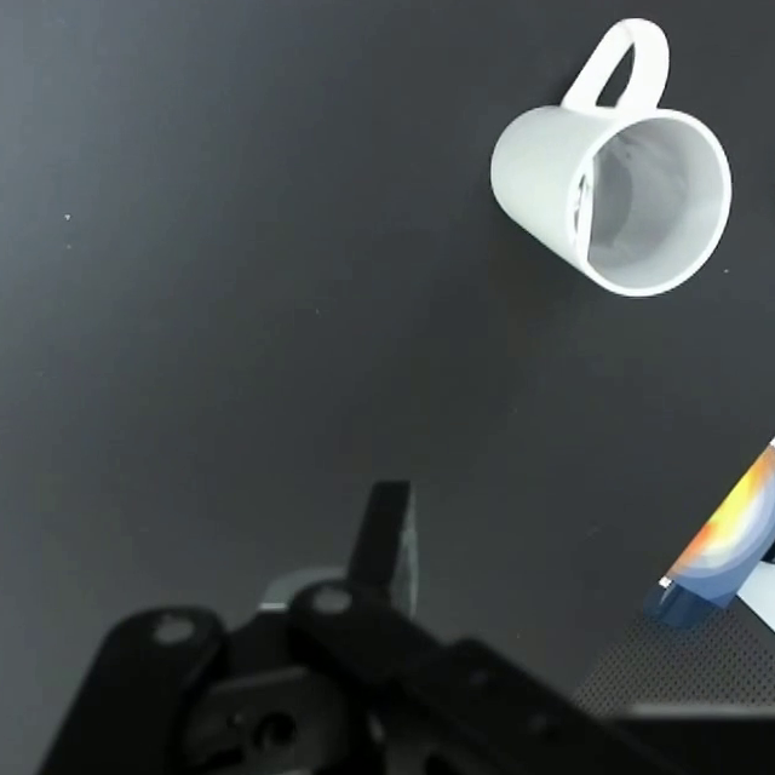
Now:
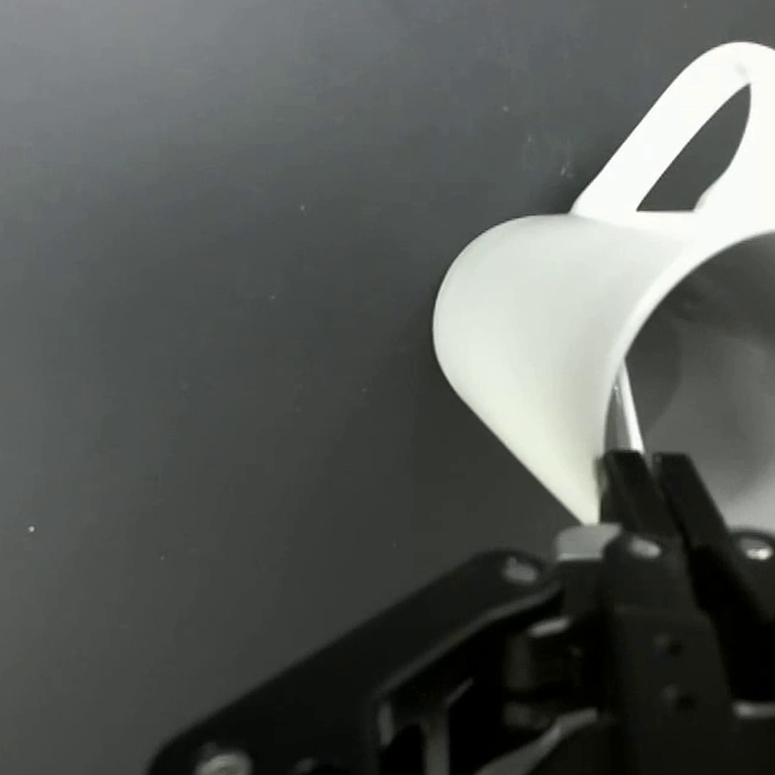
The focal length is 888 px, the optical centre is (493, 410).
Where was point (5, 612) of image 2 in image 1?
[308, 356]
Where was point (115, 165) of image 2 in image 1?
[331, 114]
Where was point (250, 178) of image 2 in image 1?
[397, 108]
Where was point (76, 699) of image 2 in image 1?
[346, 400]
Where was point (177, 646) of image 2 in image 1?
[391, 368]
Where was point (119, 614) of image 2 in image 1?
[361, 353]
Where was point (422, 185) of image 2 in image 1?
[487, 95]
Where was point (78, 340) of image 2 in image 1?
[324, 209]
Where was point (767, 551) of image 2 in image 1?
on the gripper
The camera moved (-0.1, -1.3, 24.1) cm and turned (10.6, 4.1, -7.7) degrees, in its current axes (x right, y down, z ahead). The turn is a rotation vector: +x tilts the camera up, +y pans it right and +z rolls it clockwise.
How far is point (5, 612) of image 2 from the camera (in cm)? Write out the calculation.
Match in image 1: (308, 356)
Lens distortion: small
Corrected for the turn = (308, 356) rotated by (-10.6, -4.1, 7.7) degrees = (238, 492)
Shift in x = 238 − 5 = 233 px
Pixels from centre = 238 − 493 = -255 px
Depth = (focal length × move right − pixels from centre × move ahead) ÷ shift = (888 × (-0.1) − (-255) × 24.1) ÷ 233 = (-88.8 − (-6145.5)) ÷ 233 = 6056.7 ÷ 233 = 26.0 cm
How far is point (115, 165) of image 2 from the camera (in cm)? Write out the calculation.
Match in image 1: (331, 114)
Lens distortion: small
Corrected for the turn = (331, 114) rotated by (-10.6, -4.1, 7.7) degrees = (303, 262)
Shift in x = 303 − 115 = 188 px
Pixels from centre = 303 − 493 = -190 px
Depth = (focal length × move right − pixels from centre × move ahead) ÷ shift = (888 × (-0.1) − (-190) × 24.1) ÷ 188 = (-88.8 − (-4579)) ÷ 188 = 4490.2 ÷ 188 = 23.9 cm
